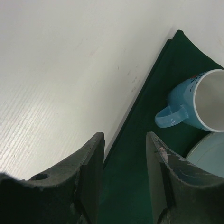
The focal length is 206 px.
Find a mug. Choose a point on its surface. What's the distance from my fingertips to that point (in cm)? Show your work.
Where the fingertips would meet: at (124, 136), depth ≈ 14.9 cm
Mug: at (208, 103), depth ≈ 32.8 cm
Ahead = object depth - fingertip depth = 32.8 - 14.9 = 17.9 cm
Right of the fingertips ≈ 13.1 cm
Down from the fingertips ≈ -3.1 cm
Straight-line distance = sqrt(ahead^2 + right^2 + down^2) = sqrt(17.9^2 + 13.1^2 + (-3.1)^2) = 22.4 cm
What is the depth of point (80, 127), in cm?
31.7
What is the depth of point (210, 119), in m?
0.30
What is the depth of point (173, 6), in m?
0.36
